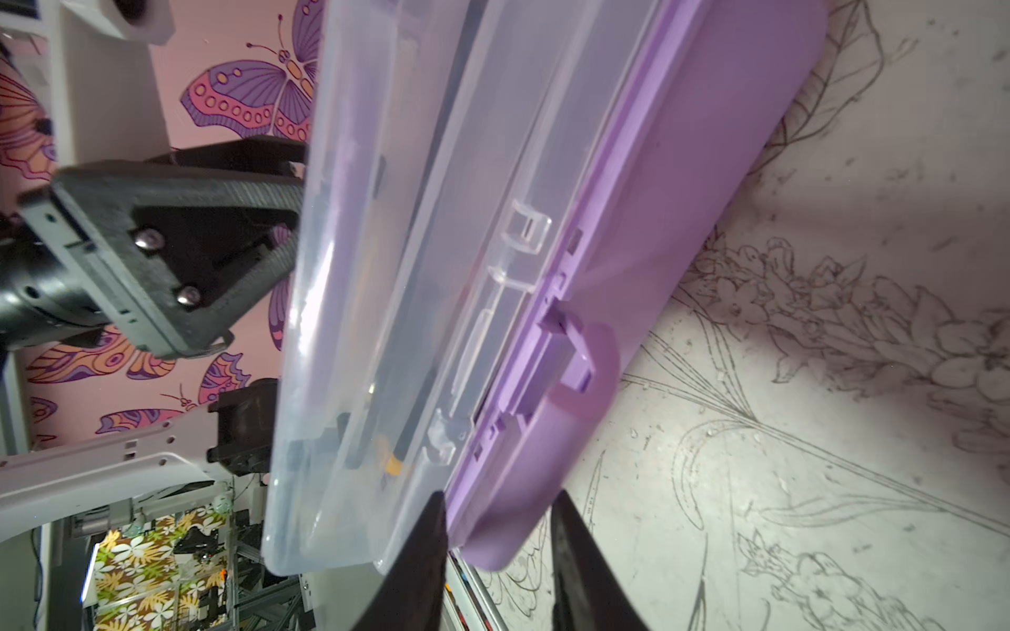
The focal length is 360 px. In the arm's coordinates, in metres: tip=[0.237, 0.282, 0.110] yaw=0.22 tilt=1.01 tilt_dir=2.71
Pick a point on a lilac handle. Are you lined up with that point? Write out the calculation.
Lilac handle: at (527, 505)
Going straight down, the gripper lands at: (678, 443)
Error right in the image ~ 0.011 m (as if seen from straight overhead; perspective puts the point's pixel left of the landing spot)
Error up in the image ~ 0.006 m (as if seen from straight overhead; perspective puts the point's pixel below the landing spot)
Image right, in the arm's axes = (cos(yaw), sin(yaw)) = (cos(0.22), sin(0.22)) = (0.976, 0.218)
Image up, in the arm's axes = (-sin(yaw), cos(yaw)) = (-0.218, 0.976)
Move = error right * image right + error up * image up = 0.011 * (0.976, 0.218) + 0.006 * (-0.218, 0.976) = (0.009, 0.008) m
Target = tip + move = (0.237, 0.282) + (0.009, 0.008) = (0.246, 0.290) m
Distance to move = sqrt(0.009**2 + 0.008**2) = 0.012 m
Lined up (within 0.02 m)? 0.012 < 0.02, so yes
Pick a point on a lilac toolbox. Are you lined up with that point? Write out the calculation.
Lilac toolbox: at (538, 141)
Going straight down, the gripper lands at: (678, 443)
Error right in the image ~ 0.024 m (as if seen from straight overhead; perspective puts the point's pixel left of the landing spot)
Error up in the image ~ 0.084 m
Image right, in the arm's axes = (cos(yaw), sin(yaw)) = (cos(0.22), sin(0.22)) = (0.976, 0.218)
Image up, in the arm's axes = (-sin(yaw), cos(yaw)) = (-0.218, 0.976)
Move = error right * image right + error up * image up = 0.024 * (0.976, 0.218) + 0.084 * (-0.218, 0.976) = (0.005, 0.087) m
Target = tip + move = (0.237, 0.282) + (0.005, 0.087) = (0.242, 0.369) m
Distance to move = sqrt(0.005**2 + 0.087**2) = 0.087 m
Lined up (within 0.02 m)? 0.087 >= 0.02, so no
